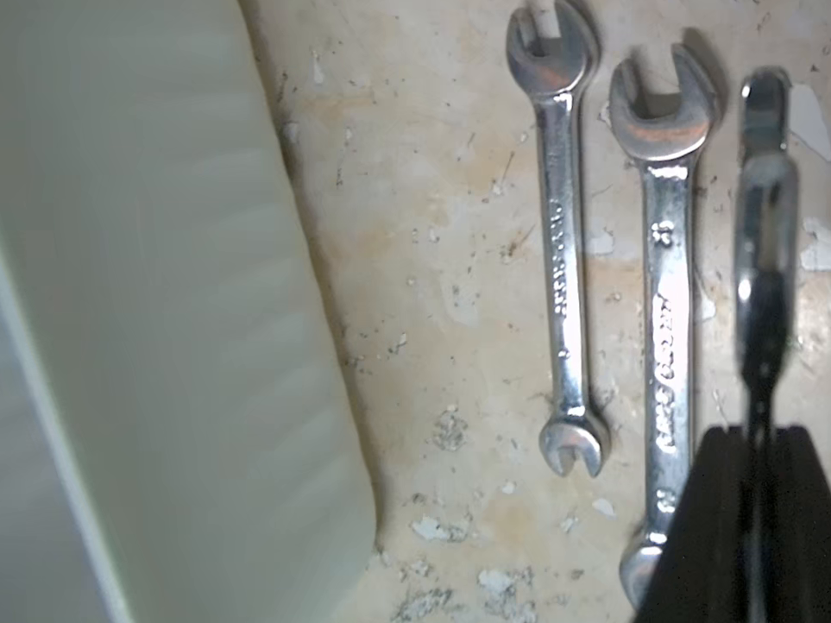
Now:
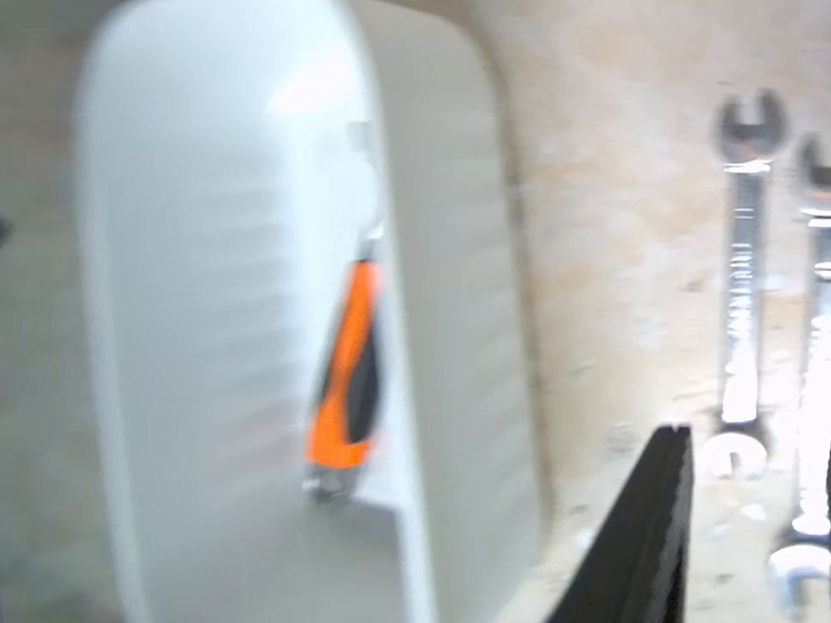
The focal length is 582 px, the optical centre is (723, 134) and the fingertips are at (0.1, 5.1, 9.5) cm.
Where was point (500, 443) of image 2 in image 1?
[297, 436]
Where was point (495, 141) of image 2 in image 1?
[247, 69]
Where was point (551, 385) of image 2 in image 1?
[365, 364]
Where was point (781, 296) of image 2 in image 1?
[613, 261]
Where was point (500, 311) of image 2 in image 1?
[278, 284]
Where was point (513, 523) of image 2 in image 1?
[327, 519]
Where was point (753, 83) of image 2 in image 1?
out of view
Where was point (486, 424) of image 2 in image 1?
[272, 417]
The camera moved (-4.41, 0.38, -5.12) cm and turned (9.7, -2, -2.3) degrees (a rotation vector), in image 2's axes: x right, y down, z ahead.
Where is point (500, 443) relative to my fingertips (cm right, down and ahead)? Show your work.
In image 1: (297, 436)
Lens distortion: small
Corrected for the turn = (297, 436) rotated by (-9.7, 2, 2.3) degrees = (269, 544)
Shift in x = 269 − 500 = -231 px
Pixels from centre = 269 − 723 = -454 px
Depth = (focal length × move right − pixels from centre × move ahead) ÷ shift = (582 × (-4.41) − (-454) × (-5.12)) ÷ (-231) = (-2566.62 − 2324.48) ÷ (-231) = -4891.1 ÷ (-231) = 21.2 cm
Right of the camera ≈ -8.2 cm
Down from the camera ≈ 10.5 cm
From the fingertips = (right, down, depth) − fingertips = (-8.2, 10.5, 21.2) − (0.1, 5.1, 9.5) = (-8.3, 5.4, 11.7) cm
Between the fingers? no
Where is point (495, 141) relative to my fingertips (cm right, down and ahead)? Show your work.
In image 1: (247, 69)
Lens distortion: small
Corrected for the turn = (247, 69) rotated by (-9.7, 2, 2.3) degrees = (284, 150)
Shift in x = 284 − 495 = -211 px
Pixels from centre = 284 − 723 = -439 px
Depth = (focal length × move right − pixels from centre × move ahead) ÷ shift = (582 × (-4.41) − (-439) × (-5.12)) ÷ (-211) = (-2566.62 − 2247.68) ÷ (-211) = -4814.3 ÷ (-211) = 22.8 cm
Right of the camera = (x − centre x) × depth ÷ focal length = (495 − 723) × 22.8 ÷ 582 = -8.9 cm
Down from the camera = (y − centre y) × depth ÷ focal length = (141 − 134) × 22.8 ÷ 582 = 0.3 cm
From the fingertips = (right, down, depth) − fingertips = (-8.9, 0.3, 22.8) − (0.1, 5.1, 9.5) = (-9.0, -4.8, 13.3) cm
Between the fingers? no
